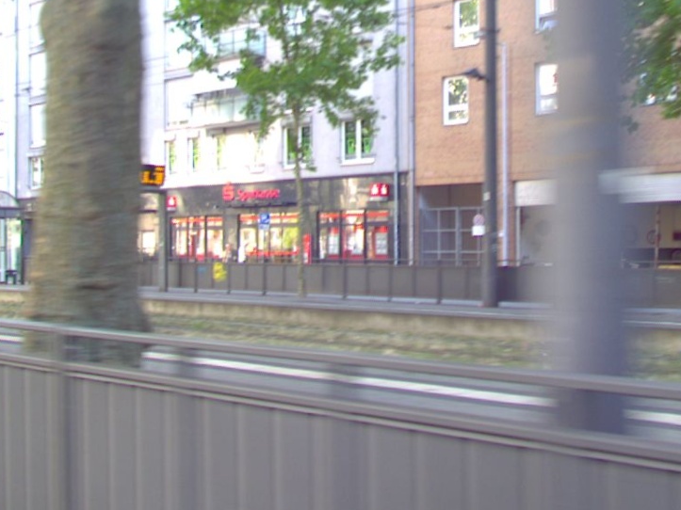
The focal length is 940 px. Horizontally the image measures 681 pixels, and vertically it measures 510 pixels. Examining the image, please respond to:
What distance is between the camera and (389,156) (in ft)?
119

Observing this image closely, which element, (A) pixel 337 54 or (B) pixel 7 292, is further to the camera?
(B) pixel 7 292

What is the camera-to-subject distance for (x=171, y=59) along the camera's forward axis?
45649mm

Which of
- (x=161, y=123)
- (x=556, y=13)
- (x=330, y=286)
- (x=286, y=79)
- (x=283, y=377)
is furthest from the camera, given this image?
(x=161, y=123)

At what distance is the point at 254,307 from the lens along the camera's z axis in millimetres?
19732

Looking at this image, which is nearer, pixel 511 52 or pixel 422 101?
pixel 511 52

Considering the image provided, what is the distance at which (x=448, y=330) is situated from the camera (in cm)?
1634

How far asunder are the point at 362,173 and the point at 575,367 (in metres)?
25.9

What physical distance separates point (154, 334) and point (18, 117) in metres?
50.8

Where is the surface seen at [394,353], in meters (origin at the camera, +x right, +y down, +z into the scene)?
(0.80, 1.39, 13.70)

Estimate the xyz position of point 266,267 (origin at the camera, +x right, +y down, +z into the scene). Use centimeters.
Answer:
(-190, 30, 2427)

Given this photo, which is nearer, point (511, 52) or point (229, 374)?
point (229, 374)

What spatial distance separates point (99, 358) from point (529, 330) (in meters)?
10.1

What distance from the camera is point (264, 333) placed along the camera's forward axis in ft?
56.9

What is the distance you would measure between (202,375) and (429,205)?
92.2 ft

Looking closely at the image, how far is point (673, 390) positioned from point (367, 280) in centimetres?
1248

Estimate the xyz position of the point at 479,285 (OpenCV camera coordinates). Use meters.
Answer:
(2.98, 0.63, 19.92)

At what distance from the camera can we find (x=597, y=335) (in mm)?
14440

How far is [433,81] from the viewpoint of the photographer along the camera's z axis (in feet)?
115

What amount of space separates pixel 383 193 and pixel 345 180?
2.28 metres

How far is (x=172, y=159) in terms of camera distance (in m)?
44.9

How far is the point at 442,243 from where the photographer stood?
3690 centimetres

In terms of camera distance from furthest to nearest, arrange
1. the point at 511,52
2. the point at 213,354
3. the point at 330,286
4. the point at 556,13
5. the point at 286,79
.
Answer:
the point at 511,52 → the point at 330,286 → the point at 286,79 → the point at 213,354 → the point at 556,13
